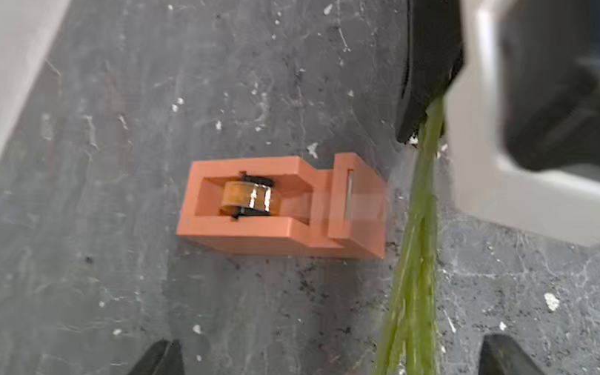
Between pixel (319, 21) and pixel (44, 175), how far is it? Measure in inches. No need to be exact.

Approx. 11 in

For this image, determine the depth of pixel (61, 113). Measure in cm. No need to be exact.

Approx. 50 cm

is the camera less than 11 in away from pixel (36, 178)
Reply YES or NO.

NO

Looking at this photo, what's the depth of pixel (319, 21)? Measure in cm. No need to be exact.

Approx. 38 cm

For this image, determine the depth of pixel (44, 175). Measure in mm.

Approx. 481 mm

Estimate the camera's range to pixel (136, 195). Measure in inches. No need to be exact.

Approx. 16 in

